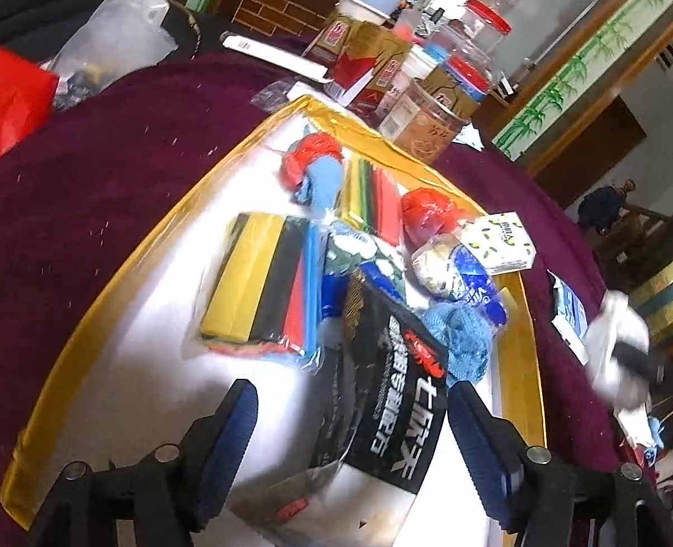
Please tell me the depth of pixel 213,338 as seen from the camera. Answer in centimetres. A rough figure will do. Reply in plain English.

The distance from the camera to pixel 213,338 is 13 cm.

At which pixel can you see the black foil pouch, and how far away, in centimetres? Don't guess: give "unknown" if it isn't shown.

392,412, 12 cm

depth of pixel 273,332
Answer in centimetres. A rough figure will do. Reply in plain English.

The distance from the camera to pixel 273,332 is 14 cm.

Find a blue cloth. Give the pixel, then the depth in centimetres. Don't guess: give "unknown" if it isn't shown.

461,339, 18 cm

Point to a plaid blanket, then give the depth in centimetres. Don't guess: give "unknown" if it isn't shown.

unknown

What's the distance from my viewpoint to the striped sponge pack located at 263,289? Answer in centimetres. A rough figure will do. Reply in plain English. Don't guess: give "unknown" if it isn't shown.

Along the camera's viewing axis, the striped sponge pack located at 263,289 is 15 cm out.

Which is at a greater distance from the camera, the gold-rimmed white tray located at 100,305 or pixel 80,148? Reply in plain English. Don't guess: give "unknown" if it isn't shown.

Between the gold-rimmed white tray located at 100,305 and pixel 80,148, the greater distance from the camera belongs to pixel 80,148.

